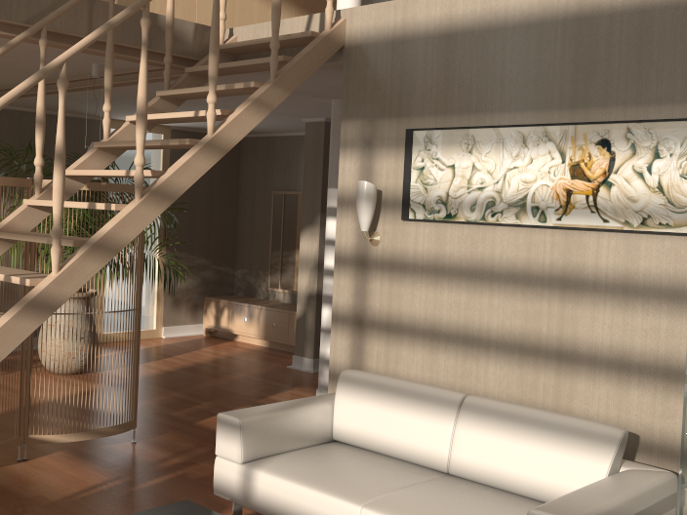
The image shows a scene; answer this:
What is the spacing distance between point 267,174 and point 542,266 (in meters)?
6.34

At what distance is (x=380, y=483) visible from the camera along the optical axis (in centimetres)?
370

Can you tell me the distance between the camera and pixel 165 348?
29.6 ft

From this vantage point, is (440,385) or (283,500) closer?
(283,500)

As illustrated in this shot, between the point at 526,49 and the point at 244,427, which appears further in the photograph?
the point at 526,49

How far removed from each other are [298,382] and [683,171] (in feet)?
15.1

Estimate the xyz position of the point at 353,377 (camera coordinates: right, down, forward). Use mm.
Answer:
(49, 602, 4360)

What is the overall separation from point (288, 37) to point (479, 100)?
49.2 inches

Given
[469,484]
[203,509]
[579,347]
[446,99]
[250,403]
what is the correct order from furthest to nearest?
[250,403], [446,99], [579,347], [469,484], [203,509]

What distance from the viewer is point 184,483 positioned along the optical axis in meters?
4.75

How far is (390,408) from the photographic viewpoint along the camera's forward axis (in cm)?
416

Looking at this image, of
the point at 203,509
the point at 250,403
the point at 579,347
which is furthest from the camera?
the point at 250,403

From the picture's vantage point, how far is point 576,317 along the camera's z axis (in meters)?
4.05

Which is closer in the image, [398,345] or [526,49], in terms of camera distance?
[526,49]

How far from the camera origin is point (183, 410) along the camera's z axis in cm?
641

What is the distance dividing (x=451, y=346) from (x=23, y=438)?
2523 mm

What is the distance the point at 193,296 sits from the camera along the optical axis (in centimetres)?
1006

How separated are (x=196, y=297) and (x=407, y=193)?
589 centimetres

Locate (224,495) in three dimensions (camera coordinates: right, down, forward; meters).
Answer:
(-0.55, 1.10, 3.99)

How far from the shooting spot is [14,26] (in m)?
4.58

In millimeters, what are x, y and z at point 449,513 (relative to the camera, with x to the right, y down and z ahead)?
(404, 985, 3392)

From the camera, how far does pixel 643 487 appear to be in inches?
130

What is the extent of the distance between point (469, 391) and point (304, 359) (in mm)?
3991
